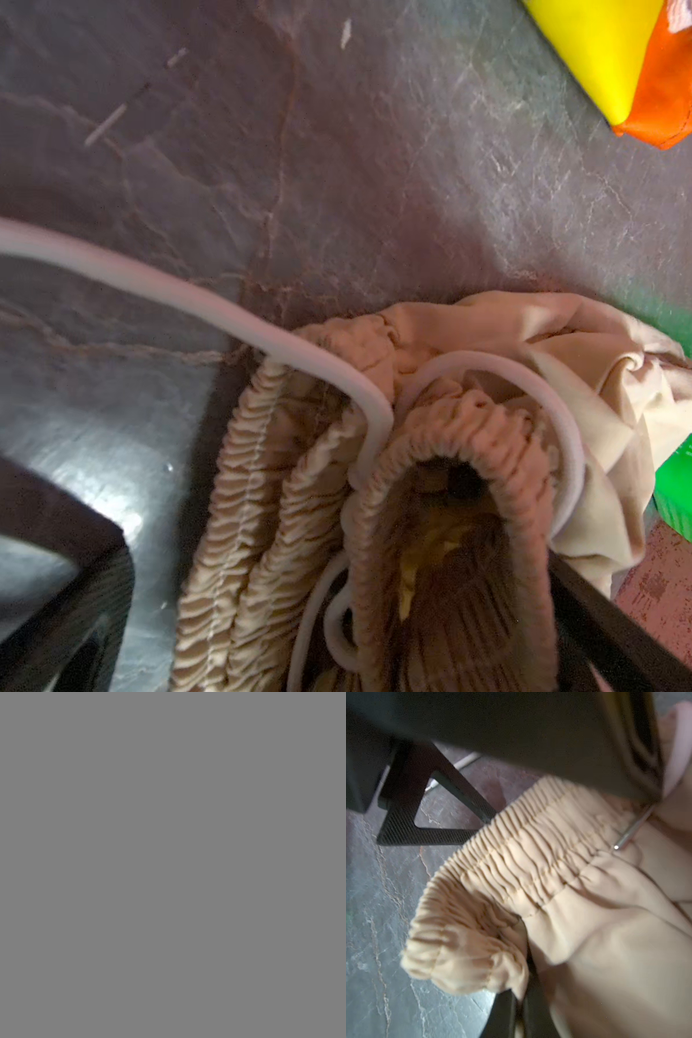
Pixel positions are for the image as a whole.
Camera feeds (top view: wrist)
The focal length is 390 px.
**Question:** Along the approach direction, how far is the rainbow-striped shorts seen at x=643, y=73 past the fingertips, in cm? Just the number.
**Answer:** 10.9

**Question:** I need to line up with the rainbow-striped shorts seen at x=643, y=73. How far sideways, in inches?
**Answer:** 4.8 to the right

